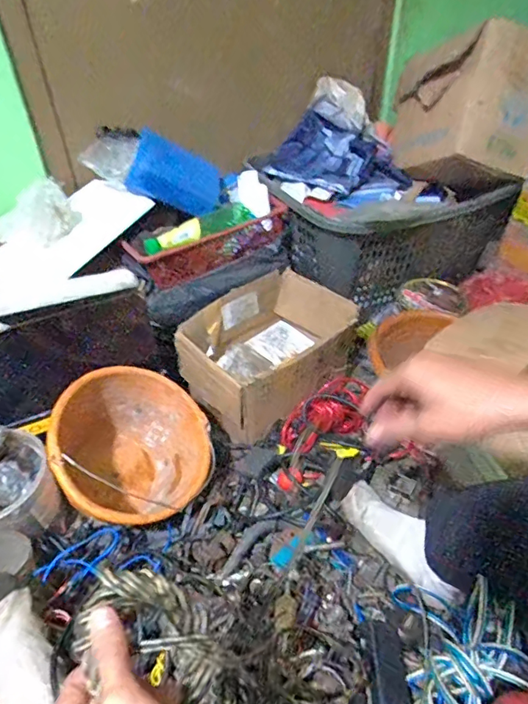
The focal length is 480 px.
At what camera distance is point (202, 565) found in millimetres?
708

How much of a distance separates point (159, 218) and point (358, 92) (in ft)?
1.933

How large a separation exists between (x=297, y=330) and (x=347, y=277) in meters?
0.159

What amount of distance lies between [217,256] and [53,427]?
444 millimetres

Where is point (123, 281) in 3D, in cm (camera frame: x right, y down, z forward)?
(-20.6, -10.3, 71.0)

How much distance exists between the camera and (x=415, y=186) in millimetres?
1067

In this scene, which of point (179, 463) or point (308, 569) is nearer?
point (308, 569)

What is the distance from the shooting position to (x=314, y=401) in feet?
2.945

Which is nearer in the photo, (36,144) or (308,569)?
(308,569)

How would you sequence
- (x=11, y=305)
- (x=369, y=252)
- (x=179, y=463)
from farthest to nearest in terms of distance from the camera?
(x=369, y=252) > (x=179, y=463) > (x=11, y=305)

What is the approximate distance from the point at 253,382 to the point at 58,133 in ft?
2.090

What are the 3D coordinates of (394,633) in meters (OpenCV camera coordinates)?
(0.179, 0.386, 0.665)

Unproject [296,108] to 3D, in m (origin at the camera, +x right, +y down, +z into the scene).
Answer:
(0.077, -0.578, 1.151)

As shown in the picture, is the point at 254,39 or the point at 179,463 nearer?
the point at 179,463

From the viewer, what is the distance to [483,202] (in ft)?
3.180

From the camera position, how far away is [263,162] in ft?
3.779

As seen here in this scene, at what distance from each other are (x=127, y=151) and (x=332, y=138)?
486 mm

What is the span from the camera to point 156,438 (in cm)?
88.8

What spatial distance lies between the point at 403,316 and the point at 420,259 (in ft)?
0.514

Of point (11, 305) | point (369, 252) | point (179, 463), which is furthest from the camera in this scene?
point (369, 252)

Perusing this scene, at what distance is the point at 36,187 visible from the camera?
0.786 metres

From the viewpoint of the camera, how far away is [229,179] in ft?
3.545

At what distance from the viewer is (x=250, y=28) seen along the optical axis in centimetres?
101.0
